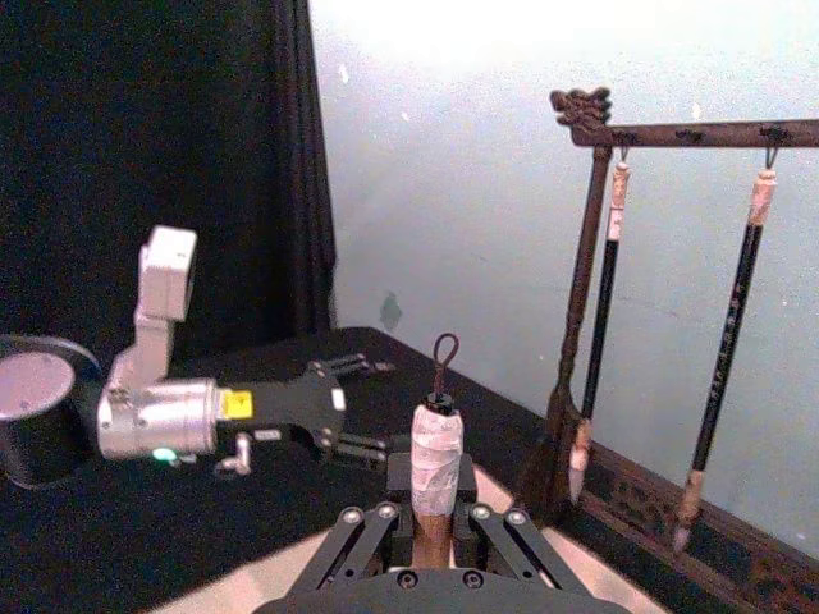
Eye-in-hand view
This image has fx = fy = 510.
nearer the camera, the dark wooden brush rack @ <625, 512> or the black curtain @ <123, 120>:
The dark wooden brush rack
